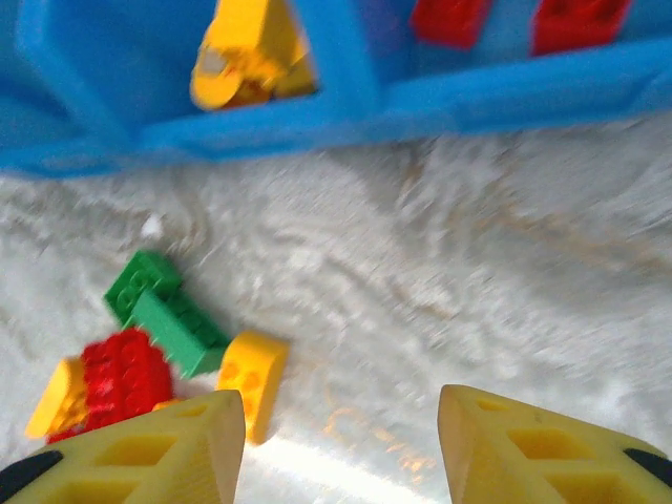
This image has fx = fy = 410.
Say the green lego seen at (150, 272) is blown rightward. Does it drift toward the middle or the edge of the image? -> the middle
Drag the green lego seen at (150, 272) horizontally toward the nearest side edge of the frame. Which of its sides is at the back, right or left? -> right
